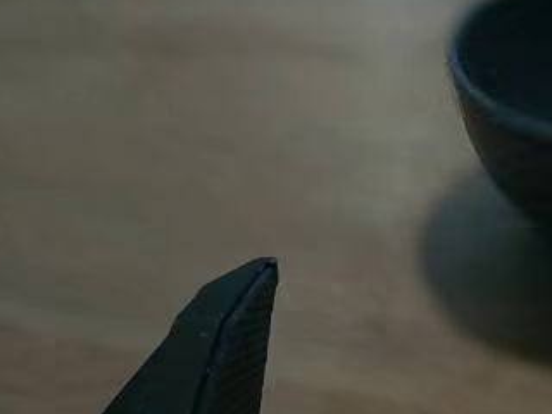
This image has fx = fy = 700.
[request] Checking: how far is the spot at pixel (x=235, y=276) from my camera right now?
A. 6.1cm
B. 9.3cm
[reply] B
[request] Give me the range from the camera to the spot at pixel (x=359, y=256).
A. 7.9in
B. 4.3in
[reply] A
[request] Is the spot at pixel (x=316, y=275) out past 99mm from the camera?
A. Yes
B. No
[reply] A
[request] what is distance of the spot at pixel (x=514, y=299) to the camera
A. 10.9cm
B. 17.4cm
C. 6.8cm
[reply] B
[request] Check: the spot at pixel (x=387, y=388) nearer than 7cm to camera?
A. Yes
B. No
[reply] B
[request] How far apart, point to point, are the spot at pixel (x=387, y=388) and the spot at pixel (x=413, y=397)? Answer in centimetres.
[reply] 0.7cm.
